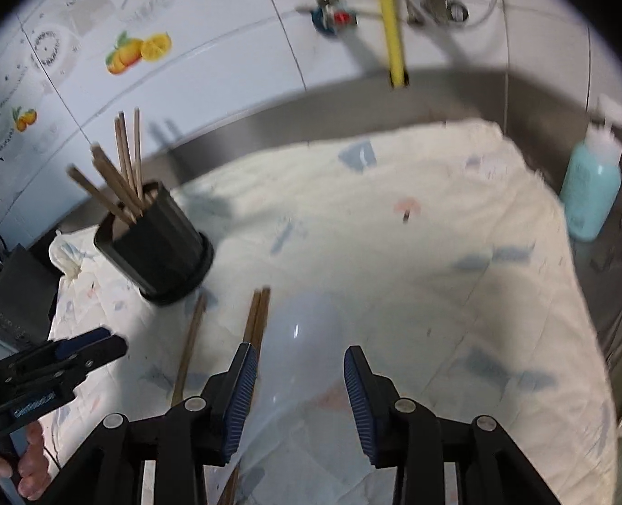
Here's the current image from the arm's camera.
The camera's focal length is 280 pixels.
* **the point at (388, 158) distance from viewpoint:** 13.1 in
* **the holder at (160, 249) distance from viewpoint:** 10.2 in
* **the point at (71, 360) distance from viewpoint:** 5.0 in
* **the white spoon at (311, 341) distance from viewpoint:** 8.7 in
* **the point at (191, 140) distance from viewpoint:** 13.2 in
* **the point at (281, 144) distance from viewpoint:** 14.1 in
